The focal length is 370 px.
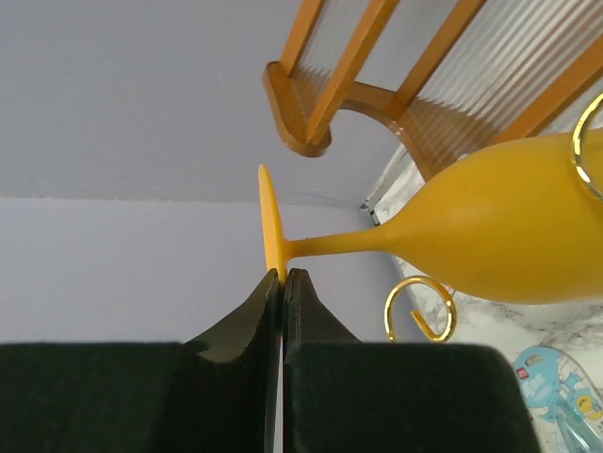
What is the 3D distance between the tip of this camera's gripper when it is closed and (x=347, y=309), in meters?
0.441

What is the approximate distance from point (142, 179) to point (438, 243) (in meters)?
0.484

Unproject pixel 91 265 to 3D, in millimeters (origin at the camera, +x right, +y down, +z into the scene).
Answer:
(-268, 43, 460)

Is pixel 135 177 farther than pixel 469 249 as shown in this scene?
Yes

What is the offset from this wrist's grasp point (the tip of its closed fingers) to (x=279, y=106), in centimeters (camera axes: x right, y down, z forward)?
(-1.3, -11.6, 13.9)

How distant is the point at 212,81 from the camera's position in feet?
1.443

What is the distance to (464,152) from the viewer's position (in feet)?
1.187

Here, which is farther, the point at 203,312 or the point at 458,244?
the point at 203,312

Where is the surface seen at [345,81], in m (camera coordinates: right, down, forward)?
(0.026, -0.096, 0.236)

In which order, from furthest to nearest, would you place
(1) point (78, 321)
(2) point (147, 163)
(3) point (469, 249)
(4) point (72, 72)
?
(2) point (147, 163) > (1) point (78, 321) > (4) point (72, 72) > (3) point (469, 249)

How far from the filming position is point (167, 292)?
1.569 ft

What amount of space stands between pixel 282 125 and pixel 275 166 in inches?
12.17

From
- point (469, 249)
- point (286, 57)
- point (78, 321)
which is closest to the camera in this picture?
point (469, 249)

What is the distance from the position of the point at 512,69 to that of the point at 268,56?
0.940ft

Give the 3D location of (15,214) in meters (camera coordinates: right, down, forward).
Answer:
(-0.365, -0.021, 0.460)

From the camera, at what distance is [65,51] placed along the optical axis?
1.215ft

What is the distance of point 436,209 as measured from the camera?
0.138 metres

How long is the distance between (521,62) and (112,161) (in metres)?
0.518

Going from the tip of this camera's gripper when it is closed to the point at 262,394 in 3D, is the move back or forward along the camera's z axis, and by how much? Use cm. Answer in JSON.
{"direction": "back", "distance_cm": 8.6}

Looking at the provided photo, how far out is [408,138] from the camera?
34.6 centimetres

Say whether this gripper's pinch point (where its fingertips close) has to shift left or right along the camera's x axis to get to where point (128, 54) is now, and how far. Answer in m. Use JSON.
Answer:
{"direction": "left", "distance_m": 0.181}

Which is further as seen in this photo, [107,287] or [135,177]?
[135,177]

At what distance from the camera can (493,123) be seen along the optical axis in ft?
1.456

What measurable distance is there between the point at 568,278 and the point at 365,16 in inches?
7.04

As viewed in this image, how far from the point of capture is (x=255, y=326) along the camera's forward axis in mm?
88

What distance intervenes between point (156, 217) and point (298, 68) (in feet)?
1.097

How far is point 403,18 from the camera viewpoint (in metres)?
0.425
